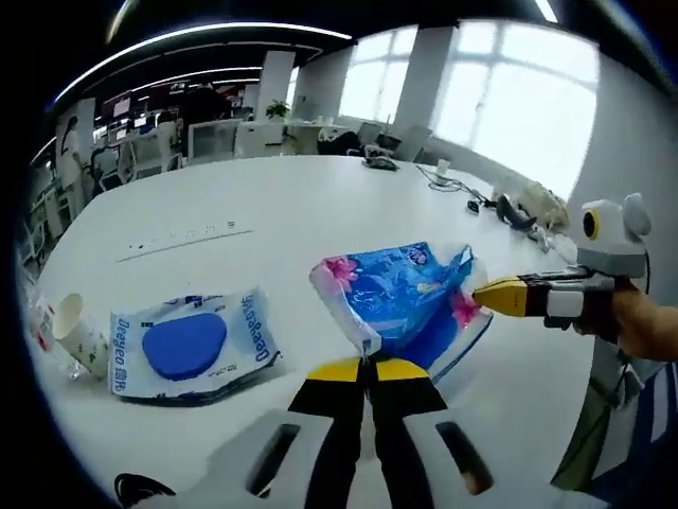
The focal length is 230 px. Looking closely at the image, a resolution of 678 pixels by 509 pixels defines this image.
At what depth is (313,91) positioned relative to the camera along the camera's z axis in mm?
4198

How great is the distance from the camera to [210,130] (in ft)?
3.902

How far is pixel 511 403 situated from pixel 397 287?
0.721 feet

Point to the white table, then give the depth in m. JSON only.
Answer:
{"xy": [265, 207], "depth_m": 0.442}

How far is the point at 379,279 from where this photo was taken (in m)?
0.145

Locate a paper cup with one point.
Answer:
(74,329)

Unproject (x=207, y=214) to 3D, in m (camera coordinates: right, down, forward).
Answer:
(-0.323, -0.098, 0.379)

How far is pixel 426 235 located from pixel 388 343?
39.0 centimetres

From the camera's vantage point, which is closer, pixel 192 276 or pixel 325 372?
pixel 325 372

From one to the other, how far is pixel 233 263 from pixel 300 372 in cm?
19.3

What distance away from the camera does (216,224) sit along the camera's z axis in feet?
1.177

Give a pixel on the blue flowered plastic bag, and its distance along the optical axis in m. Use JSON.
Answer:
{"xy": [408, 302], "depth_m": 0.136}

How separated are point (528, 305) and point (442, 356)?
81 mm

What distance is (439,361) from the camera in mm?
138

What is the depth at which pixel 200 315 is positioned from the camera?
0.199 m

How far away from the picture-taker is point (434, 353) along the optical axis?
13.8 centimetres

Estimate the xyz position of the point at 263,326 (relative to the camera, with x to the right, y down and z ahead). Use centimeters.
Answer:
(-9.4, 6.1, 19.3)

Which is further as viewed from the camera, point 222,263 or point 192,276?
point 222,263

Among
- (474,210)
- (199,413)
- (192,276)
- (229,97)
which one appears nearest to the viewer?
(199,413)

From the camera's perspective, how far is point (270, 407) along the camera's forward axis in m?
0.155
